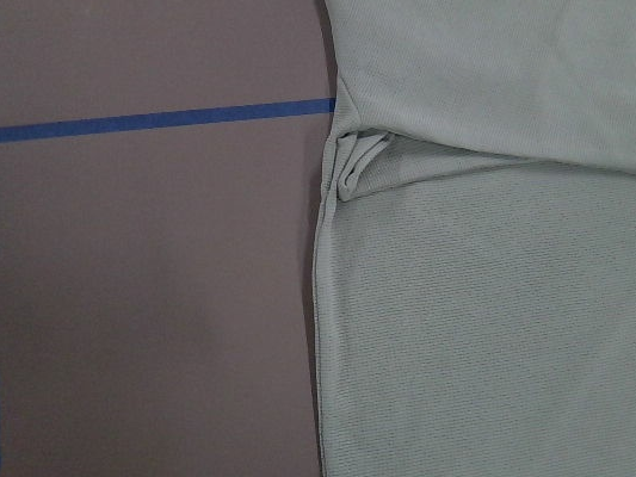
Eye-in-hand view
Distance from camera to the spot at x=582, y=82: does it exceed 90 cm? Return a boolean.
false
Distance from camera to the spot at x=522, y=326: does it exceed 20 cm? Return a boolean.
true
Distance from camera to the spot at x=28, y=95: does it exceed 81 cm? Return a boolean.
false
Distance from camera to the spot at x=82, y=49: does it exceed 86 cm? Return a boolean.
false
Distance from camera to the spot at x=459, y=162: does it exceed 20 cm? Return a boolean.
true
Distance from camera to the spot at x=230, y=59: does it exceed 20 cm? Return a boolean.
true
